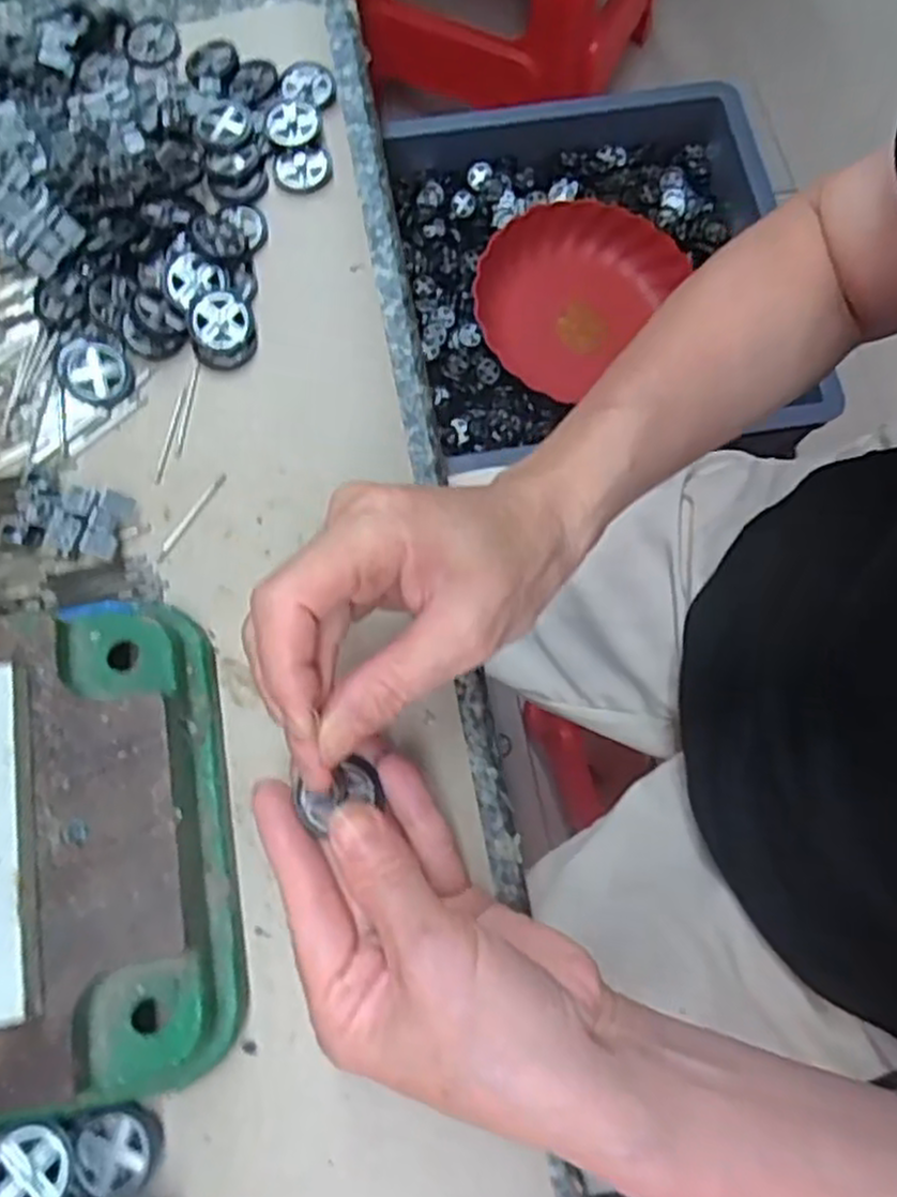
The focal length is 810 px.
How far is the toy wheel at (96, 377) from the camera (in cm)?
34.3
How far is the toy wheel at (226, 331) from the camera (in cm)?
35.3
